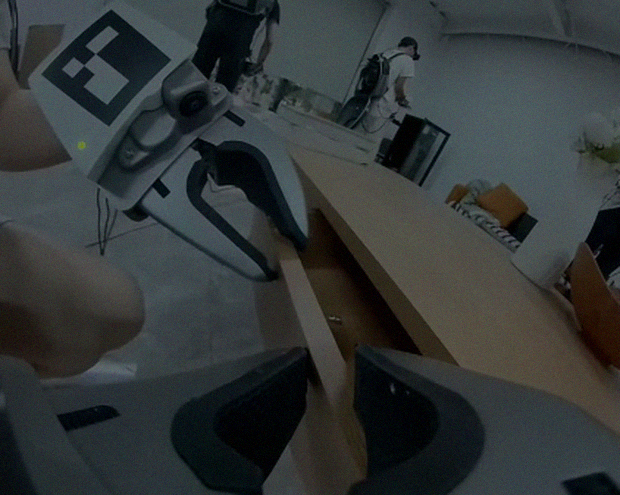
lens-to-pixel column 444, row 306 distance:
126mm
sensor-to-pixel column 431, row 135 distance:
2226mm
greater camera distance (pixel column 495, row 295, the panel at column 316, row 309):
pixel column 495, row 295
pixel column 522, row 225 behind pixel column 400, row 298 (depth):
1418mm
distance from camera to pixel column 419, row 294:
129mm
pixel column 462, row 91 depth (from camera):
2129mm
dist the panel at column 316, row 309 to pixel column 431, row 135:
2876mm
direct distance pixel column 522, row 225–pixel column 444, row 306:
2378mm
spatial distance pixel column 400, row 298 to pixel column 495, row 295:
123mm
